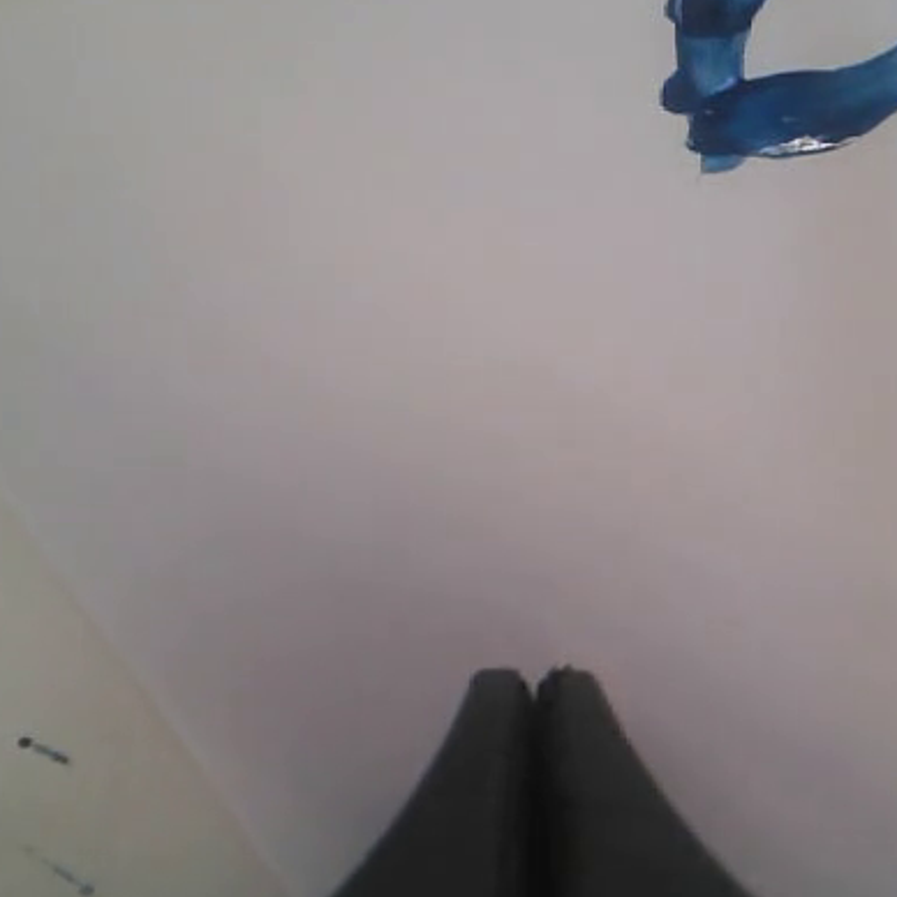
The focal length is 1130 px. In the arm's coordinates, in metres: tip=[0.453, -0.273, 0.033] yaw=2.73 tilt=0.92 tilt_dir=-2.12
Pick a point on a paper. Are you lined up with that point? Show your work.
Paper: pixel (544, 412)
Going straight down, the gripper lands at: (511, 788)
Offset right in the image ~ 0.004 m
Offset up in the image ~ 0.051 m
Image right, in the arm's axes = (cos(yaw), sin(yaw)) = (cos(2.73), sin(2.73)) = (-0.916, 0.400)
Image up, in the arm's axes = (-sin(yaw), cos(yaw)) = (-0.400, -0.916)
Move = offset right * image right + offset up * image up = 0.004 * (-0.916, 0.400) + 0.051 * (-0.400, -0.916) = (-0.024, -0.045) m
Goal = tip + move = (0.453, -0.273) + (-0.024, -0.045) = (0.429, -0.318) m
Distance to move = sqrt((-0.024)**2 + (-0.045)**2) = 0.051 m
Lined up (within 0.02 m)? 0.051 >= 0.02, so no
